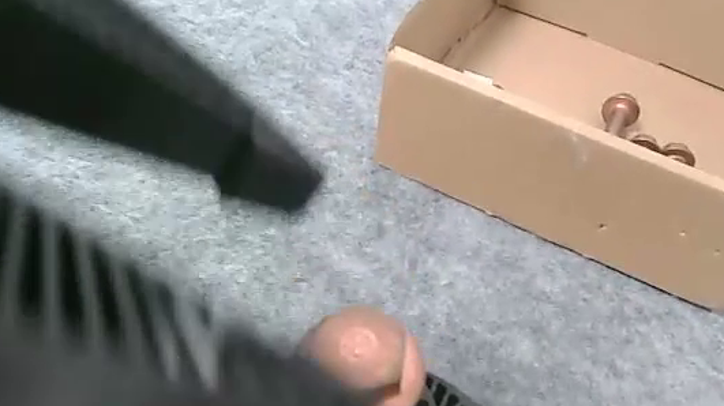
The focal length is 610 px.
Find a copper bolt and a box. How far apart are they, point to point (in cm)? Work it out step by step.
Copper bolt: pixel (619, 111), depth ≈ 35.0 cm
Box: pixel (503, 66), depth ≈ 38.1 cm
Difference in the image plane ≈ 7.0 cm
Depth difference = 38.1 − 35.0 = 3.1 cm
Straight-line distance = √(difference in the image plane² + depth difference²) = √(7.0² + 3.1²) = 7.7 cm
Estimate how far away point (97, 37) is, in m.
0.089
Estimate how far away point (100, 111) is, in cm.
9.4
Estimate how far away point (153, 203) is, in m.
0.286
